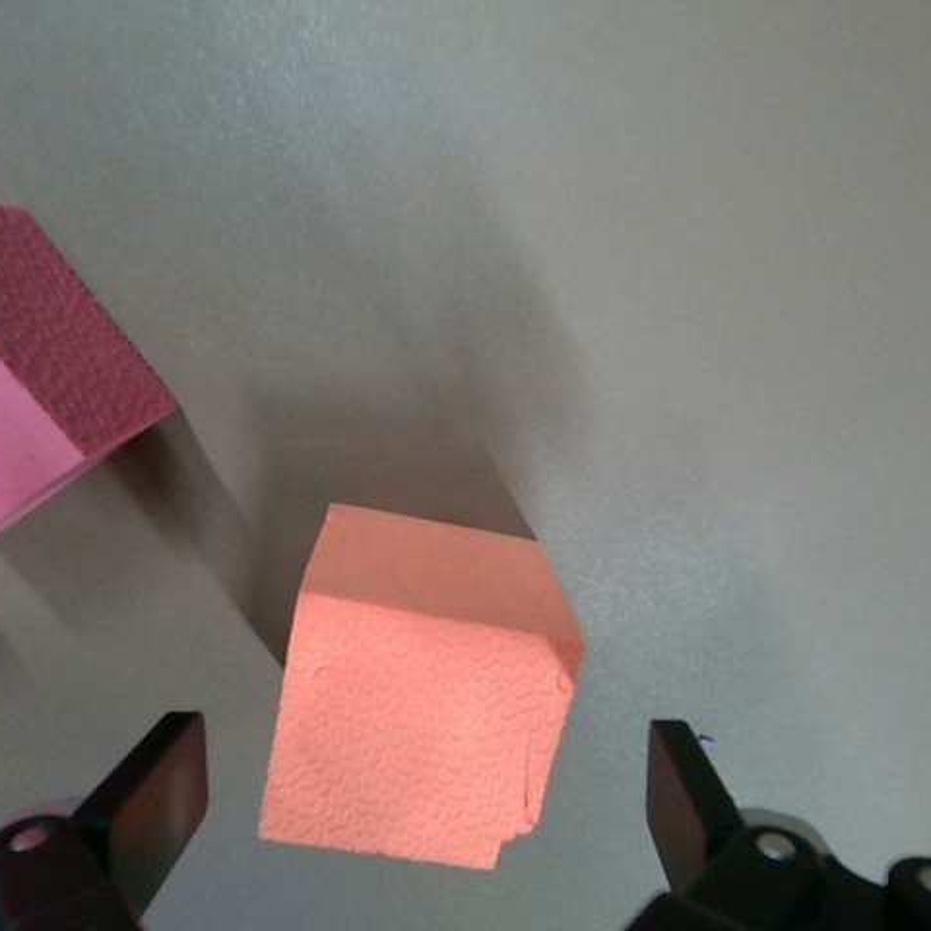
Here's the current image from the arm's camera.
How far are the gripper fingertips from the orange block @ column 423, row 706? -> Around 1.7 centimetres to the orange block @ column 423, row 706.
